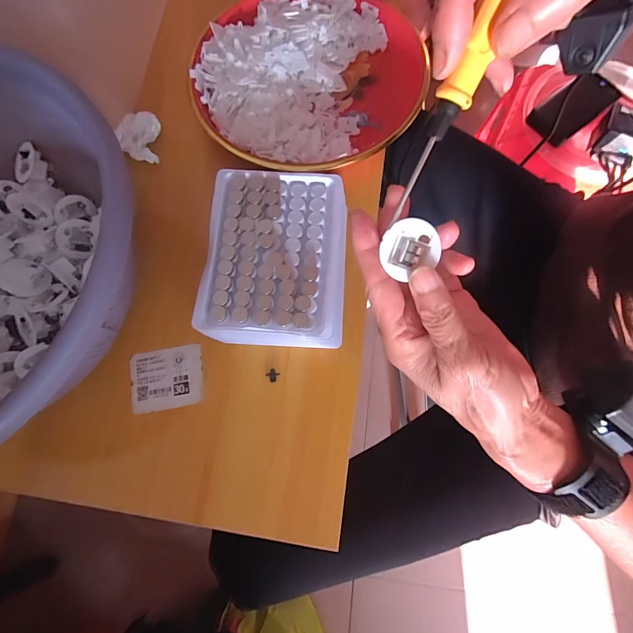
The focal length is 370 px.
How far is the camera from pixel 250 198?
0.281 m

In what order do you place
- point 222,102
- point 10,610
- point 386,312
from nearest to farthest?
point 386,312, point 222,102, point 10,610

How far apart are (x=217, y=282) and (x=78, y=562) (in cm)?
84.4

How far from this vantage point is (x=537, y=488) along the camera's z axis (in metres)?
0.222

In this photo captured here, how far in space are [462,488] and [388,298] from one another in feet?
0.932

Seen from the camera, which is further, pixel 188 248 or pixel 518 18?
pixel 188 248

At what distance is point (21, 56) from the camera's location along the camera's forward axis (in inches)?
9.63

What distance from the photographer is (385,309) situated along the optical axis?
0.203 meters

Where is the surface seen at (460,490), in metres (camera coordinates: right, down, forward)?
(0.149, 0.181, 0.383)

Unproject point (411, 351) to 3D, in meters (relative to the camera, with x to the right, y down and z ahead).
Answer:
(0.051, 0.019, 0.201)

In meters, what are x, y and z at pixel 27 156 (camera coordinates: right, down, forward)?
(-0.240, -0.133, 0.308)

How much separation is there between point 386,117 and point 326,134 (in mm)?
60

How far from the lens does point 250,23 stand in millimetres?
372

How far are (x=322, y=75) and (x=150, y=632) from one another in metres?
0.813

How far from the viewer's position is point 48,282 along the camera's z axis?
1.015 feet

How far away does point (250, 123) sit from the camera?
1.086 ft

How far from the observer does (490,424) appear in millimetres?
196

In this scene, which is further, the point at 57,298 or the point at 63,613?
the point at 63,613

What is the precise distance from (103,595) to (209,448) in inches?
28.85

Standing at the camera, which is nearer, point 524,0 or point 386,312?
point 524,0

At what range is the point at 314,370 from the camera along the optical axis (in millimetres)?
304

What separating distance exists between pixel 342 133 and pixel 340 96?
0.046m

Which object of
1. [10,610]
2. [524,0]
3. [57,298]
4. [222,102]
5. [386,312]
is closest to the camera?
[524,0]
